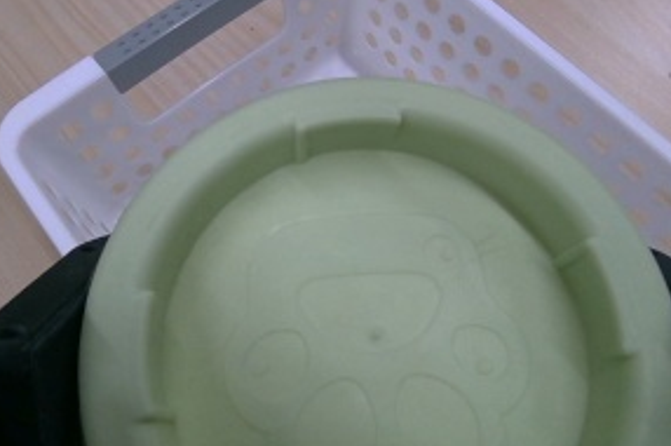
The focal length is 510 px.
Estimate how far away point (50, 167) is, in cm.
19.0
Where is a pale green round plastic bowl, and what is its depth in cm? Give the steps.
Location: (381, 332)
Opposite edges: (92, 291), (665, 291)
Span in pixels = 665 - 92 = 573 px
Real span ~ 7.8 cm
Distance from the camera = focal length * real span / span in pixels = 510 * 7.8 / 573 = 6.9 cm
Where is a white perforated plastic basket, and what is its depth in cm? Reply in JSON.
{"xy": [388, 15], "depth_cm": 23.2}
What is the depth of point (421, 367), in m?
0.071
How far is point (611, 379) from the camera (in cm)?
6.9
